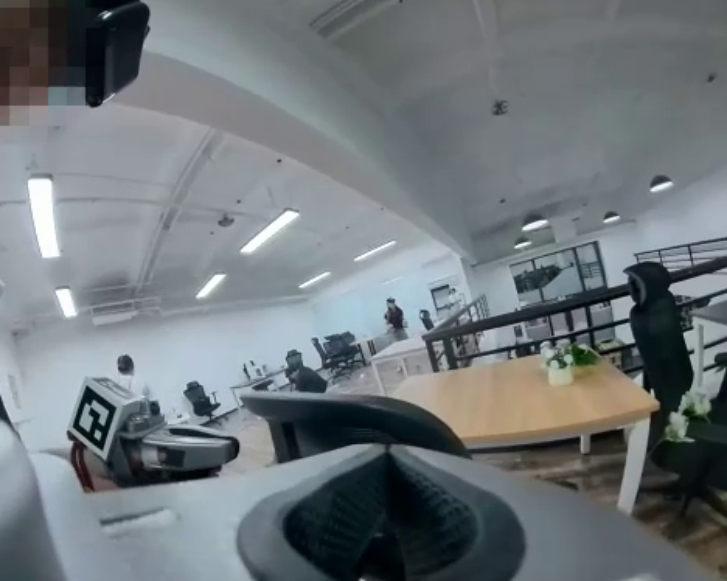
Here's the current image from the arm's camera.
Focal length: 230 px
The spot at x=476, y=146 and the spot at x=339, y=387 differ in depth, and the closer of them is the spot at x=476, y=146.
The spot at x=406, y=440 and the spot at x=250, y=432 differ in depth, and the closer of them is the spot at x=406, y=440.
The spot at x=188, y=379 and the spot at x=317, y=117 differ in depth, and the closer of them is the spot at x=317, y=117.
